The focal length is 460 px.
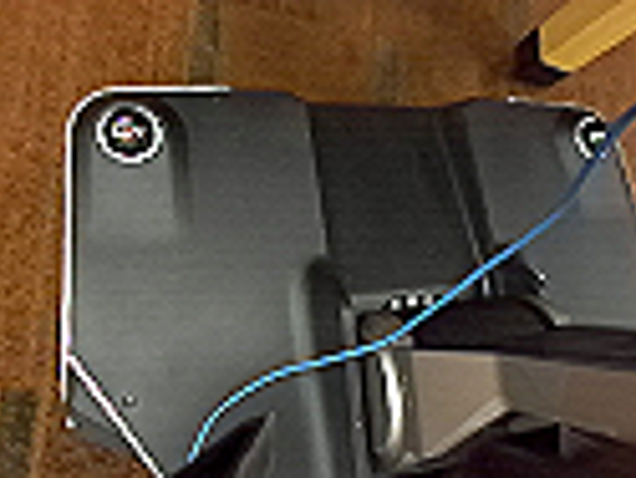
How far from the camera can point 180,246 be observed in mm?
410

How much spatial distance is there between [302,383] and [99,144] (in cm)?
27.2

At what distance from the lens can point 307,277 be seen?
421 mm

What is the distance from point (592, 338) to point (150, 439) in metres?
0.324

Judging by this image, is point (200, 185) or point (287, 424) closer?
point (287, 424)

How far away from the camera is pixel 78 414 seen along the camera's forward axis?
1.216ft

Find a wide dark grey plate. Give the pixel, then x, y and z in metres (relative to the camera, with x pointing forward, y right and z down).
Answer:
[200,266], at (0.409, -0.102, 0.025)

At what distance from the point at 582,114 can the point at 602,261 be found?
0.632 feet

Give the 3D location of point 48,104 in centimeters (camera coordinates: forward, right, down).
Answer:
(67.5, -38.5, -19.3)

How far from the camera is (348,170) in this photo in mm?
509

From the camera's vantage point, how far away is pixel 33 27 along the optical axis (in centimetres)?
68.5

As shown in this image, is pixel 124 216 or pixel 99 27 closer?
pixel 124 216

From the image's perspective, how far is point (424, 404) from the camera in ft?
1.023

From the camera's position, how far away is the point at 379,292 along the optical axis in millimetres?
463

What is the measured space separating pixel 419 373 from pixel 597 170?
0.418m

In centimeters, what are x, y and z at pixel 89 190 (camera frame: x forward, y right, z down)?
(40.5, -19.7, -4.2)

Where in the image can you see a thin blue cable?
(485, 266)

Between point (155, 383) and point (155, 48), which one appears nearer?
point (155, 383)

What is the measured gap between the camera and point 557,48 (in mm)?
815
